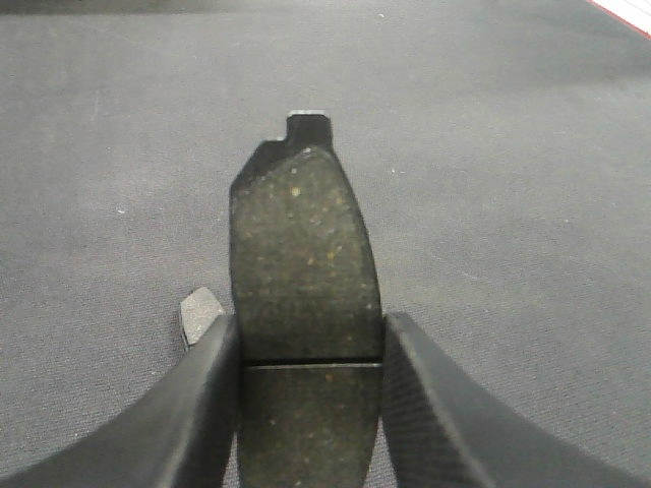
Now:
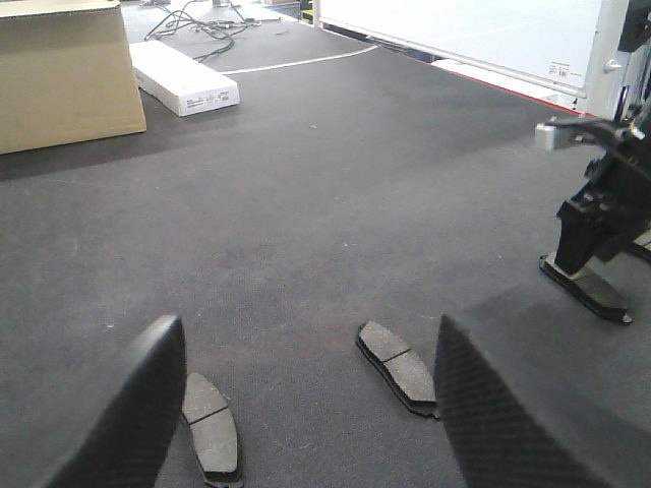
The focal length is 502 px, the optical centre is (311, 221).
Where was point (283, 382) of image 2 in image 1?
hidden
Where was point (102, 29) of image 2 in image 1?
out of view
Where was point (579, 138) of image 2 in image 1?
out of view
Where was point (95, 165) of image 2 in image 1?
[130, 14]
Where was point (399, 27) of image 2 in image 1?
out of view
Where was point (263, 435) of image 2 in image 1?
hidden
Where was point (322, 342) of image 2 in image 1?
hidden
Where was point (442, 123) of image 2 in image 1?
[531, 41]
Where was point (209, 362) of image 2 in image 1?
[221, 277]
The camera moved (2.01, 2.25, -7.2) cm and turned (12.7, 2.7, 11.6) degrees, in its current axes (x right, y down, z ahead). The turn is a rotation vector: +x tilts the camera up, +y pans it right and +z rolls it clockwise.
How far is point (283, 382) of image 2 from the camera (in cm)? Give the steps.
Same point in image 1: hidden, so can't triangulate
Depth ≈ 44.1 cm
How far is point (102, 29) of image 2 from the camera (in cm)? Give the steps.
Same point in image 1: out of view, so can't triangulate
Depth ≈ 86.7 cm
